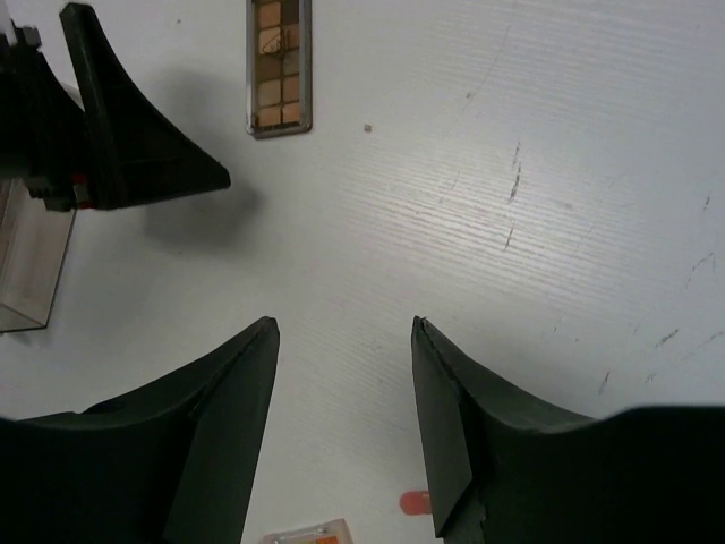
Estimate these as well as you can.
If I'm looking through this camera, how far away is pixel (390, 466)?
(A) 146 mm
(B) 307 mm
B
What distance is pixel (493, 142) from the camera at?
(A) 557 mm
(B) 290 mm
B
How far off is pixel (298, 26) from whoever took this picture?
(A) 335 mm
(B) 665 mm
(C) 1322 mm
A
Along the viewing direction, how far away is pixel (442, 467)?
(A) 57 mm
(B) 34 mm
(C) 94 mm
C
I need to know which is nearer the camera, pixel (427, 77) or pixel (247, 340).
(A) pixel (427, 77)
(B) pixel (247, 340)
B
What's the depth of pixel (322, 396) in this frame?
(A) 326 mm
(B) 1433 mm
(C) 683 mm
(D) 155 mm
A
